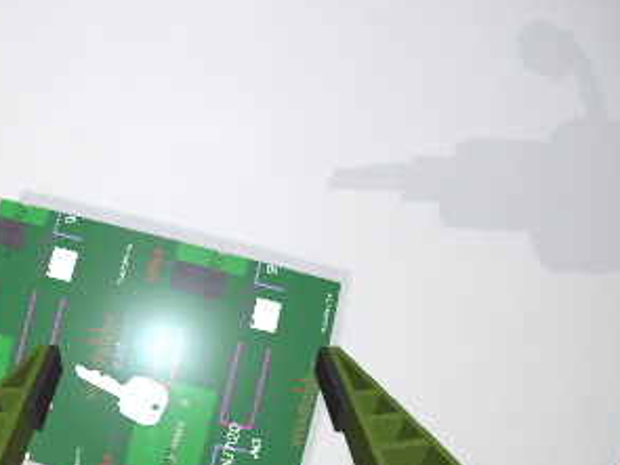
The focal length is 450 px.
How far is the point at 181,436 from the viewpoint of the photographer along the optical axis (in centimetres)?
18.9

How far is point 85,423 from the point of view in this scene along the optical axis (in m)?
0.18

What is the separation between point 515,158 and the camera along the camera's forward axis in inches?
12.16

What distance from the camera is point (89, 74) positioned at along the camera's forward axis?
22.9 cm

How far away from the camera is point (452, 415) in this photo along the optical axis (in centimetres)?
24.7

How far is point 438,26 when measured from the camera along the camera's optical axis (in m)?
0.32

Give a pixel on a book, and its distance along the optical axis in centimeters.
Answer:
(158, 331), 19.8 centimeters

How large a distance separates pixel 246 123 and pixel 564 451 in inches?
12.26

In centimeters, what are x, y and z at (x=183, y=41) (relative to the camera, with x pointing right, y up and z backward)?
(-7.1, 11.8, -25.2)

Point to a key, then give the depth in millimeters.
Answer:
(131, 394), 184 millimeters

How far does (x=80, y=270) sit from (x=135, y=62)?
0.422 ft

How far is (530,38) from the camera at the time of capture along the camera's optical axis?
35.8 cm

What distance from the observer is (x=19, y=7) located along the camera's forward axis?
226 mm

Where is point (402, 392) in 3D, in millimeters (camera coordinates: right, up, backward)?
(55, -87, -240)
